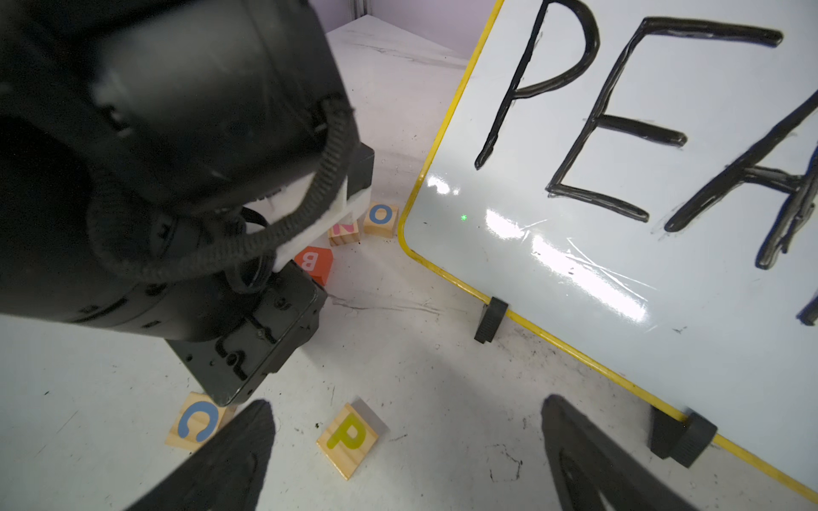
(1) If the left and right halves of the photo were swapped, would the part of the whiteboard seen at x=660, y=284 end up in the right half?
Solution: no
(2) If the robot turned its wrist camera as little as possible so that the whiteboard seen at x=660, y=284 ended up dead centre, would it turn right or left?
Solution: right
